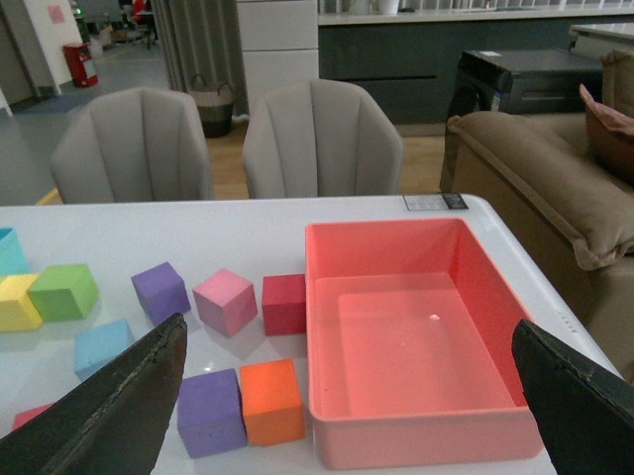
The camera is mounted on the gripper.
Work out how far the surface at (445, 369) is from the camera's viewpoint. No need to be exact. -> 491 millimeters.
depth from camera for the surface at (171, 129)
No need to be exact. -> 1163 millimeters.
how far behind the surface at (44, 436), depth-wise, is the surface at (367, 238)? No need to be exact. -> 550 millimeters.
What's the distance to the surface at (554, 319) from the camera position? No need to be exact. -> 571 millimeters.
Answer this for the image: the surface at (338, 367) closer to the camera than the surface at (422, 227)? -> Yes.
